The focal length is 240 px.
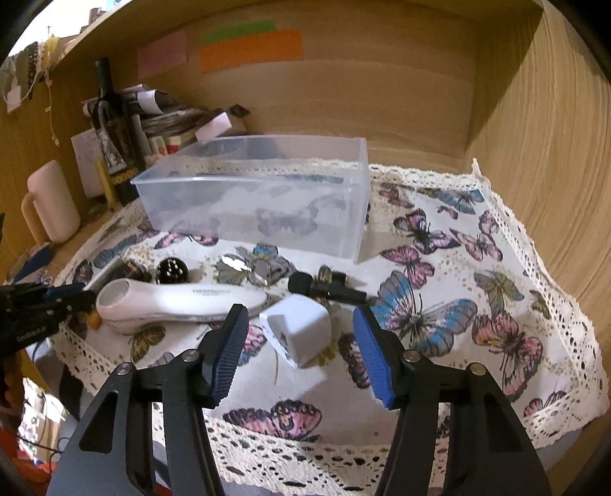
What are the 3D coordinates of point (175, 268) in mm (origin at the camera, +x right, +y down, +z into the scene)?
(-110, 14, 188)

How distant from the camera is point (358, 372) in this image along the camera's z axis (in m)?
0.132

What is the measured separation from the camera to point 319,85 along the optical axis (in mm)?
336

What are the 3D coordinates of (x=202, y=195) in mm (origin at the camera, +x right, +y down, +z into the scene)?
(-92, -54, 204)

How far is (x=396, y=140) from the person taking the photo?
0.372 metres

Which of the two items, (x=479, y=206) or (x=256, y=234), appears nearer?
(x=256, y=234)

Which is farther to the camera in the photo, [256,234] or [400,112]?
[400,112]

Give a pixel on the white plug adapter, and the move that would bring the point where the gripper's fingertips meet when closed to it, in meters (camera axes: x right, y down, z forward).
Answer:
(298, 327), offset (-0.002, 0.004, -0.005)

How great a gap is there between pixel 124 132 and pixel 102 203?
7.83 inches

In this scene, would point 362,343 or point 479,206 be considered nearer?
point 362,343

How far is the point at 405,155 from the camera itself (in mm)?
386

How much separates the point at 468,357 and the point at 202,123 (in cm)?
47.1

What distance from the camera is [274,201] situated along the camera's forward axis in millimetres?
192

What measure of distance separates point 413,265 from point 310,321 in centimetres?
12.9

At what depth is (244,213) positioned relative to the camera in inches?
8.24

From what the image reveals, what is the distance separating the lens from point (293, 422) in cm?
10.9

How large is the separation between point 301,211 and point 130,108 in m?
0.380

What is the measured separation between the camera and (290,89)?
34.9 centimetres

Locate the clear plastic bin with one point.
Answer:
(259, 198)
